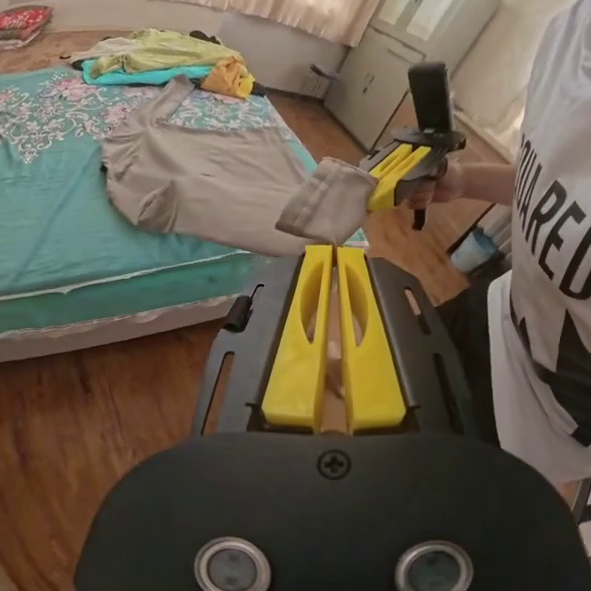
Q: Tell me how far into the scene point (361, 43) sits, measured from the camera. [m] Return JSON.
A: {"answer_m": 1.82}
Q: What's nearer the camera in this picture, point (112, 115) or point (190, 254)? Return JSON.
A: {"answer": "point (190, 254)"}
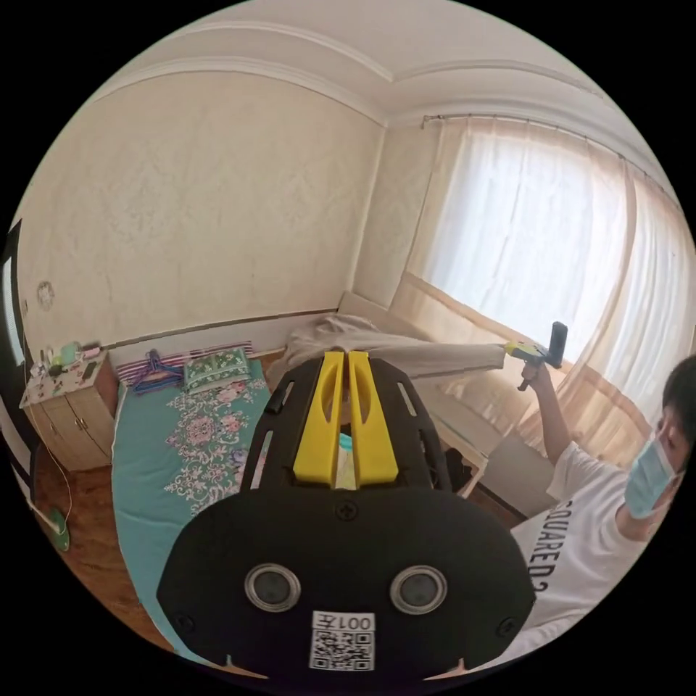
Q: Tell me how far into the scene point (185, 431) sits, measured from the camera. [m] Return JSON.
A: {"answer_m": 0.96}
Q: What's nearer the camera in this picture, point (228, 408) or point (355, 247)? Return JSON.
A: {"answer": "point (228, 408)"}
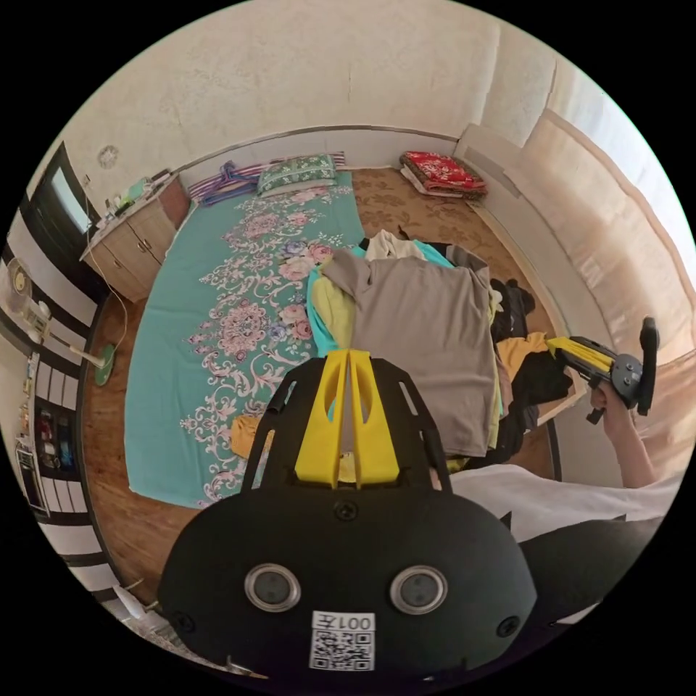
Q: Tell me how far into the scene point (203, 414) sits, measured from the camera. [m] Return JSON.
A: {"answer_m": 0.55}
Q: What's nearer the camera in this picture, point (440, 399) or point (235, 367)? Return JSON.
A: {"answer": "point (440, 399)"}
